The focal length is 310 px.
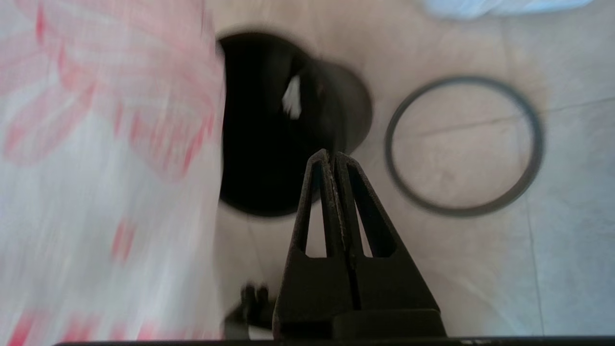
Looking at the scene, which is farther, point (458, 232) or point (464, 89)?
point (458, 232)

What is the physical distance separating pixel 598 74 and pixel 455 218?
11.95 inches

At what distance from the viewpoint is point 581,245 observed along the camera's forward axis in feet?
1.659

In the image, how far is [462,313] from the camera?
62.7 cm

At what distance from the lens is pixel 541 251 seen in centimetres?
53.3

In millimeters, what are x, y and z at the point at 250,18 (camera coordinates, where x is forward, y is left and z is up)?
(634, 121, 318)

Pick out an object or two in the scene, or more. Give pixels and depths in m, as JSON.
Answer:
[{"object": "bin", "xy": [269, 125], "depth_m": 0.648}]

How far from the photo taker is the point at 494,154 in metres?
0.523

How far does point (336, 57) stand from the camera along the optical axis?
1.936 feet

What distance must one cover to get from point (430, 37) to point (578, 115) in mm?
254

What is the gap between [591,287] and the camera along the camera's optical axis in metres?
0.516

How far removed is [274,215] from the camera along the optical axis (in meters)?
0.417

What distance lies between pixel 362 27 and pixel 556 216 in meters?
0.466

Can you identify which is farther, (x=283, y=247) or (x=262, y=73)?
(x=283, y=247)

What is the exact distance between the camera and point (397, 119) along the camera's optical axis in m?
0.572

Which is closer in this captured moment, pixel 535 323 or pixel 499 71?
pixel 499 71

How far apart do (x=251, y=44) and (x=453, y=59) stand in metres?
0.335

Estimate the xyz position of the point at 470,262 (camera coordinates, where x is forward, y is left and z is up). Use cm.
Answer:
(59.2, -31.4, -17.3)
